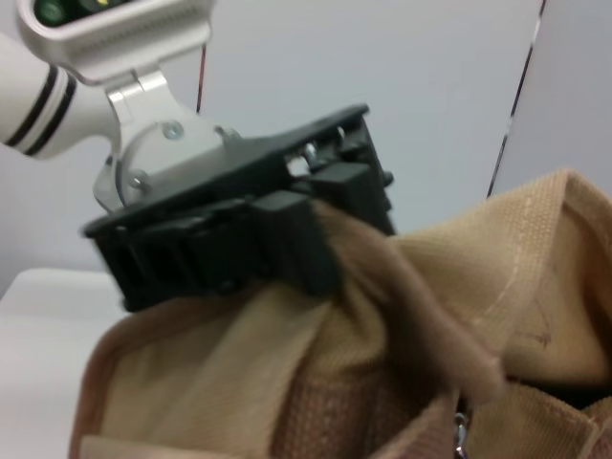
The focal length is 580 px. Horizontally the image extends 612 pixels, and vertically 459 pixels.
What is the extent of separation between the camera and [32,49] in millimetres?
261

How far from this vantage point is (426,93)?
75.7cm

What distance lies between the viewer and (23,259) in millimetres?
721

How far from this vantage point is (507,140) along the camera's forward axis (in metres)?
0.790

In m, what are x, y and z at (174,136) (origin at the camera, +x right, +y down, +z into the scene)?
(-0.066, -0.045, 0.276)

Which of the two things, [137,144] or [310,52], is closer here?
[137,144]

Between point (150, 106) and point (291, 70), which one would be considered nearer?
point (150, 106)

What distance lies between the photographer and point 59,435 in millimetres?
480

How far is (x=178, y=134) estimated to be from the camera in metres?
0.277

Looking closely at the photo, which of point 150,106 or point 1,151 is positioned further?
point 1,151

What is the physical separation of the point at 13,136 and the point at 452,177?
1.885 feet

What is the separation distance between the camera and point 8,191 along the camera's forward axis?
689 mm

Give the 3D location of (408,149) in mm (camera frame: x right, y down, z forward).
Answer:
(130, -110, 781)

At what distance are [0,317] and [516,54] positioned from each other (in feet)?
2.261

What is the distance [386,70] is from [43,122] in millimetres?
458

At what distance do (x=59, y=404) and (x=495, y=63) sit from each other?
2.098 ft

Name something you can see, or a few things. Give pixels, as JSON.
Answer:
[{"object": "tan cloth", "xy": [240, 383]}]

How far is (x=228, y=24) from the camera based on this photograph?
0.678 meters
